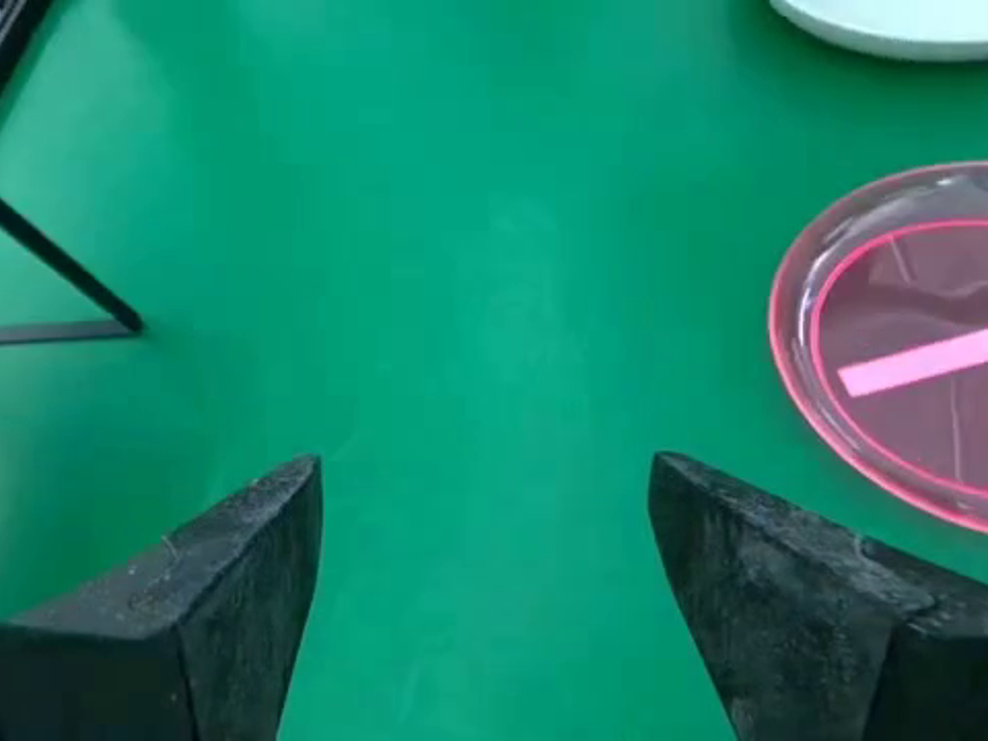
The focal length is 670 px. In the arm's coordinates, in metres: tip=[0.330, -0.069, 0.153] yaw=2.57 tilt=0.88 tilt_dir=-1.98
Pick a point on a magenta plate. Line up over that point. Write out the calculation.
Magenta plate: pixel (947, 338)
Spot straight below the gripper: (542, 639)
Gap right in the image ≈ 0.166 m
Gap up in the image ≈ 0.104 m
Image right, in the arm's axes = (cos(yaw), sin(yaw)) = (cos(2.57), sin(2.57)) = (-0.841, 0.541)
Image up, in the arm's axes = (-sin(yaw), cos(yaw)) = (-0.541, -0.841)
Move = gap right × image right + gap up × image up = 0.166 × (-0.841, 0.541) + 0.104 × (-0.541, -0.841) = (-0.196, 0.002) m
Target = tip + move = (0.330, -0.069) + (-0.196, 0.002) = (0.134, -0.067) m
Distance to move = √((-0.196)² + 0.002²) = 0.196 m
Lined up before the move (within 0.02 m)? 0.196 ≥ 0.02, so no
